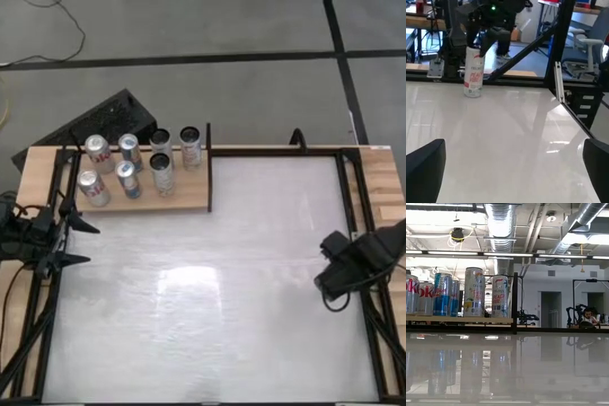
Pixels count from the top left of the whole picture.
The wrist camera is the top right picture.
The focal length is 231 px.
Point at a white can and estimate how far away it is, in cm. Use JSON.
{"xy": [473, 70], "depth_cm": 70.8}
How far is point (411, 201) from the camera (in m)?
0.07
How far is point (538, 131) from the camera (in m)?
0.62
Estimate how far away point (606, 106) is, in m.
2.71
